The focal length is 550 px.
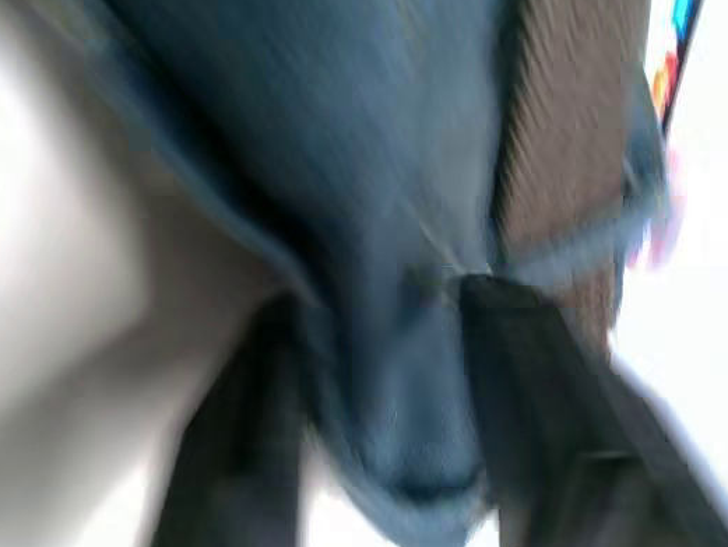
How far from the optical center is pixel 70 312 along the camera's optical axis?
0.074 metres

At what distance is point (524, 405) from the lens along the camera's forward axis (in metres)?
0.064

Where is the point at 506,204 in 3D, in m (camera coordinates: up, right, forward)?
(0.016, 0.033, 0.128)

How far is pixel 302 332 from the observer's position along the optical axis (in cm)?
7.5

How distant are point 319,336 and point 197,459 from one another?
2.5 cm

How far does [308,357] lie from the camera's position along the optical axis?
78 millimetres

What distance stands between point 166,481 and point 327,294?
0.032 m

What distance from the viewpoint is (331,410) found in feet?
0.288

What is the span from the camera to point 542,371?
0.218 feet

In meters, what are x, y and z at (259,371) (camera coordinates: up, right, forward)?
(-0.012, -0.013, 0.069)

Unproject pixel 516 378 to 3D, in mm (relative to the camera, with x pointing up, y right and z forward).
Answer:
(-13, 18, 66)

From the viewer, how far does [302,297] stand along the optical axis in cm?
7.7

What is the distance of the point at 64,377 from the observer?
2.95 inches

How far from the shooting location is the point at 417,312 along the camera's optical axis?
9.2 centimetres

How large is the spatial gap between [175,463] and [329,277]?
0.031 m
